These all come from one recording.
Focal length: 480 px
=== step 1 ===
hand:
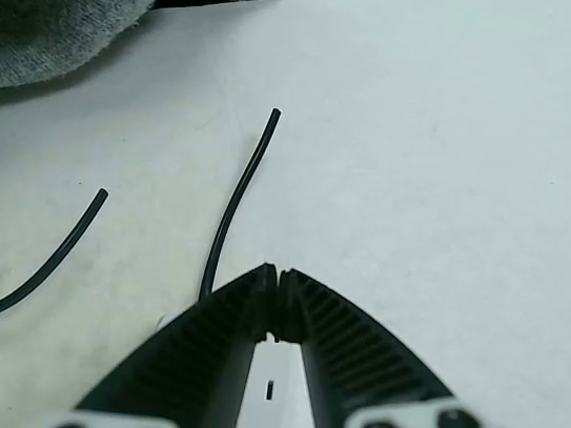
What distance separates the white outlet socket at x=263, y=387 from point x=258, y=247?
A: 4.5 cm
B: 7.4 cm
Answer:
B
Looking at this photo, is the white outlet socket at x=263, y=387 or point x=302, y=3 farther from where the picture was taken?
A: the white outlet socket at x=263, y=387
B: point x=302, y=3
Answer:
B
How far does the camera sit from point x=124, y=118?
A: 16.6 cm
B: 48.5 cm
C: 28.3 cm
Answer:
C
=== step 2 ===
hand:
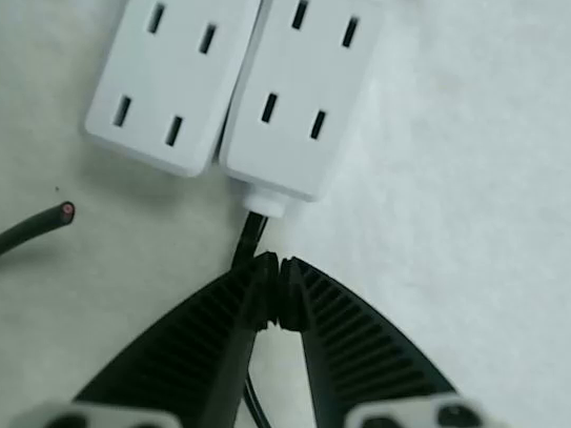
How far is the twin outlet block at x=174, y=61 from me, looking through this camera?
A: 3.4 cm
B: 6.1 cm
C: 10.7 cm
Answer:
C
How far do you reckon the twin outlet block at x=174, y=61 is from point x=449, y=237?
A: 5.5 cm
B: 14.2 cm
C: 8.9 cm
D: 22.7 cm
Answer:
C
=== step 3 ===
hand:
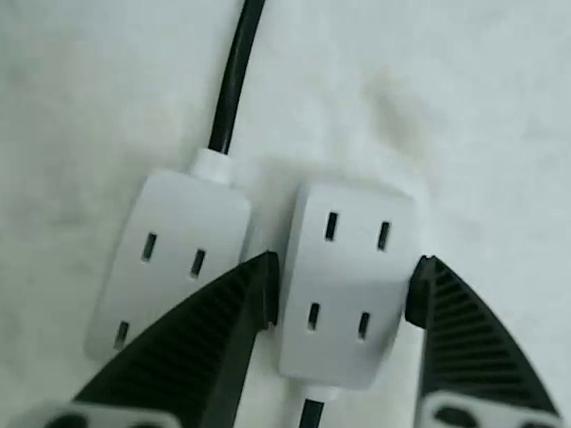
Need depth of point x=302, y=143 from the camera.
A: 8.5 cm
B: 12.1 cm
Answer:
B
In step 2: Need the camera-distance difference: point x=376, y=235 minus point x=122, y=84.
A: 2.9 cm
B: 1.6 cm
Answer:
A
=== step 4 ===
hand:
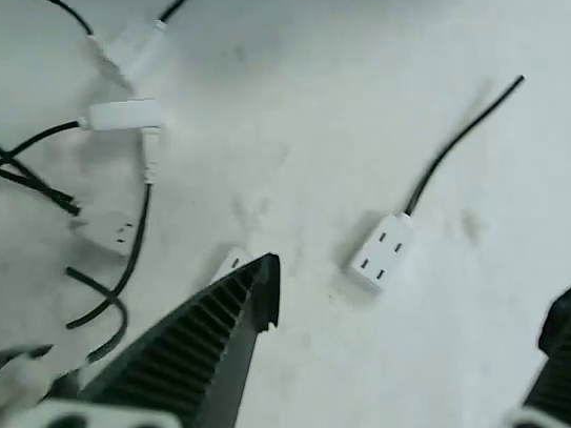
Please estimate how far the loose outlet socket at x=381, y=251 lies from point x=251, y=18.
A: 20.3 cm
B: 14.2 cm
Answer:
A
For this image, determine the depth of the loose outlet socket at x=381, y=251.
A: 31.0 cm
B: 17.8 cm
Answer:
A
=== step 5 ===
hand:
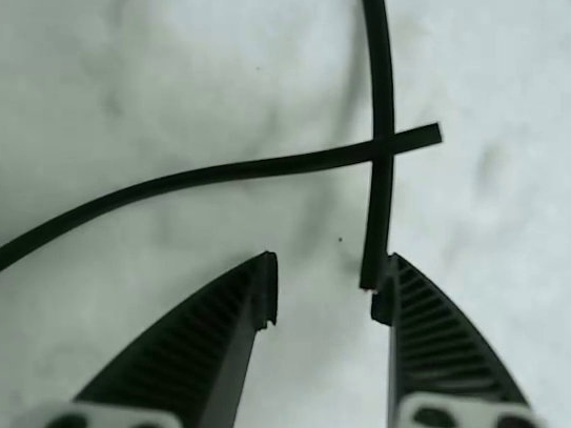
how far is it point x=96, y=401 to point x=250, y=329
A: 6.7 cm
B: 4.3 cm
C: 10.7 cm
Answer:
B
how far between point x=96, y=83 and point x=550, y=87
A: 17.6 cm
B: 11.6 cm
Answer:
B
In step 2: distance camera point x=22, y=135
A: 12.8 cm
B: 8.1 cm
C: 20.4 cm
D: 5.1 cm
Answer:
A
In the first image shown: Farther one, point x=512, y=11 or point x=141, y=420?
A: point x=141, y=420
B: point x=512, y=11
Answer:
B
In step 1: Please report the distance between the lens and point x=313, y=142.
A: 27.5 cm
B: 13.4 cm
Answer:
A
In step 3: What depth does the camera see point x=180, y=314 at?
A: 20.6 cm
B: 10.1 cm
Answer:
B
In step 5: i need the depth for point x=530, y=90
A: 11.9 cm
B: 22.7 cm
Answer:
A
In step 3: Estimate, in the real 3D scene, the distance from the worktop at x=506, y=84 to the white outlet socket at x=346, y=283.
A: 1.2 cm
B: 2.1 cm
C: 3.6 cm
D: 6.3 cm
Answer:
D
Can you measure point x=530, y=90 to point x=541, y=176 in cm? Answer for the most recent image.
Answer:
2.3 cm.
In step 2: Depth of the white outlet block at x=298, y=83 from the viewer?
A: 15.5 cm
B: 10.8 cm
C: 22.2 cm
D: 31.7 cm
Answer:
B
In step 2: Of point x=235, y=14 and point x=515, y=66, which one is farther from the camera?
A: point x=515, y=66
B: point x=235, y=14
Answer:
A
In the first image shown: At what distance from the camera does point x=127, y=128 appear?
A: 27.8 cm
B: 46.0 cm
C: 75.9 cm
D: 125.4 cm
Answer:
A
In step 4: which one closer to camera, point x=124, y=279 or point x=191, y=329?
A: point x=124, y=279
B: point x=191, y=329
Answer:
B
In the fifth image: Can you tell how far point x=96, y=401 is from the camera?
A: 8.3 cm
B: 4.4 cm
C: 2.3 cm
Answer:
A
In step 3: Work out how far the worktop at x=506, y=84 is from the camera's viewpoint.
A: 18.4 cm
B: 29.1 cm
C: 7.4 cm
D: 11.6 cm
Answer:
D
